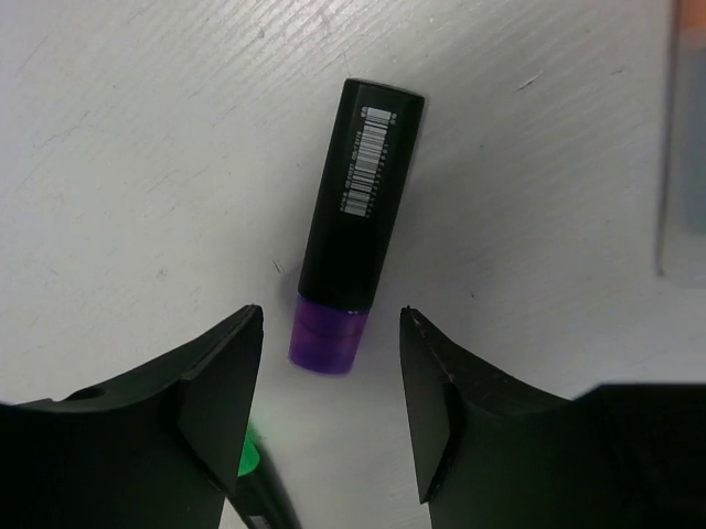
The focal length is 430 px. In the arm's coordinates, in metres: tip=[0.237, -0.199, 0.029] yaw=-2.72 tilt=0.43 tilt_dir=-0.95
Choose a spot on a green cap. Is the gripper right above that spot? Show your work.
Green cap: at (250, 459)
Spot straight below the gripper: (330, 311)
Gap right in the image ≈ -0.041 m
Gap up in the image ≈ -0.091 m
Image right, in the arm's axes = (cos(yaw), sin(yaw)) = (cos(-2.72), sin(-2.72)) = (-0.912, -0.409)
Image up, in the arm's axes = (-sin(yaw), cos(yaw)) = (0.409, -0.912)
Move = gap right · image right + gap up · image up = -0.041 · (-0.912, -0.409) + (-0.091) · (0.409, -0.912) = (0.000, 0.100) m
Goal = tip + move = (0.237, -0.199) + (0.000, 0.100) = (0.237, -0.099) m
Distance to move = √(0.000² + 0.100²) = 0.100 m
Lined up (within 0.02 m)? 0.100 ≥ 0.02, so no
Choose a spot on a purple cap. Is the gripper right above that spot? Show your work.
Purple cap: at (329, 337)
Spot straight below the gripper: (330, 311)
Gap right in the image ≈ -0.001 m
Gap up in the image ≈ -0.012 m
Image right, in the arm's axes = (cos(yaw), sin(yaw)) = (cos(-2.72), sin(-2.72)) = (-0.912, -0.409)
Image up, in the arm's axes = (-sin(yaw), cos(yaw)) = (0.409, -0.912)
Move = gap right · image right + gap up · image up = -0.001 · (-0.912, -0.409) + (-0.012) · (0.409, -0.912) = (-0.004, 0.011) m
Goal = tip + move = (0.237, -0.199) + (-0.004, 0.011) = (0.233, -0.188) m
Distance to move = √((-0.004)² + 0.011²) = 0.012 m
Lined up (within 0.02 m)? 0.012 < 0.02, so yes
